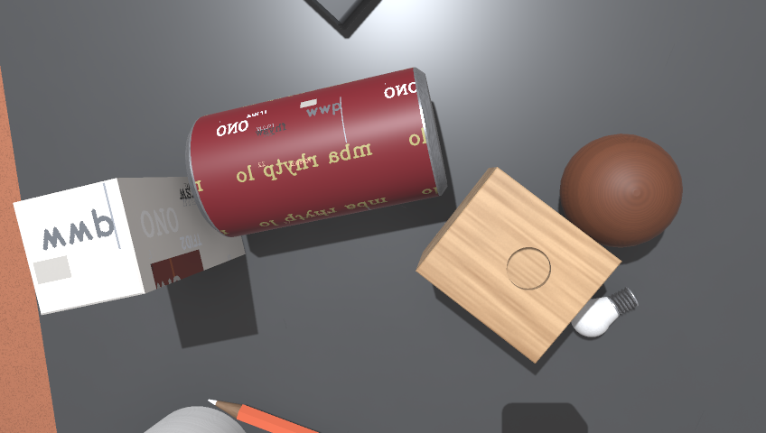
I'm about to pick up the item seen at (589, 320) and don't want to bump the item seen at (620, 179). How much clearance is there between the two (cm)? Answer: 2.8
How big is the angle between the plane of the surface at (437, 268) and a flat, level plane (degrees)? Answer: 0
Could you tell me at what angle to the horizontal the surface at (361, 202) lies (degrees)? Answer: 60
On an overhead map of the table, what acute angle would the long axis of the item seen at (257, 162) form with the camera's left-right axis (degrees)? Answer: 12
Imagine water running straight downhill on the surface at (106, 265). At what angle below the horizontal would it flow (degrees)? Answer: 0
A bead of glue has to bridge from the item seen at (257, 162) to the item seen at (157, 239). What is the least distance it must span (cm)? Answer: 0.4
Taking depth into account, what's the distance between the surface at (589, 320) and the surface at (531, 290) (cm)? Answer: 6.3
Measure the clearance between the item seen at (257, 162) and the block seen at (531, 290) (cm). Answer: 1.2
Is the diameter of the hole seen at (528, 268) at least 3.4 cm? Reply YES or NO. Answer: NO
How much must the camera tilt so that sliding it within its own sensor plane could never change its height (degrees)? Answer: 8
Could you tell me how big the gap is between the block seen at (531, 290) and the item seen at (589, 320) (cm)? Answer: 1.4
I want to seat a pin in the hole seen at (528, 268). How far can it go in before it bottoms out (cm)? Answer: 0.4
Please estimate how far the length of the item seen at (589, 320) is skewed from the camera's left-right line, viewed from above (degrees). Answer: 30
